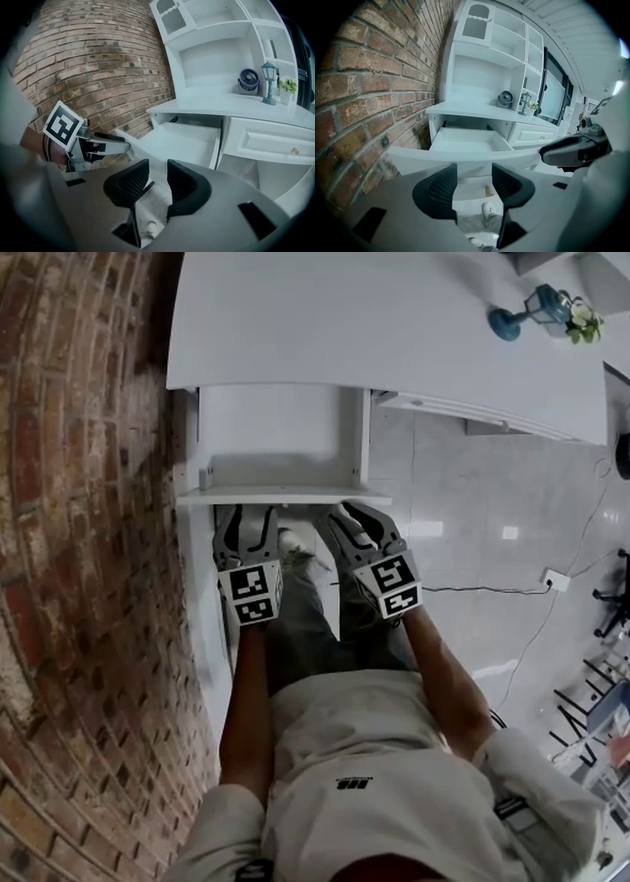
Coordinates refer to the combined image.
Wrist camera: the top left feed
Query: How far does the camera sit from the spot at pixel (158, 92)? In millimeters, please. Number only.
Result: 666
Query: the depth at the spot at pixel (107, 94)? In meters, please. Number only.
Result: 0.365
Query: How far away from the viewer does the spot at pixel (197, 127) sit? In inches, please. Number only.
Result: 13.8
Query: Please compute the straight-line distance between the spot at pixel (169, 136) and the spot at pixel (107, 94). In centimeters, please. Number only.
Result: 44.4
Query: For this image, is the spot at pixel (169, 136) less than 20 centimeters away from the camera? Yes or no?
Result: no
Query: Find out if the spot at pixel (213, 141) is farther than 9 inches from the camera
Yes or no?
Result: yes
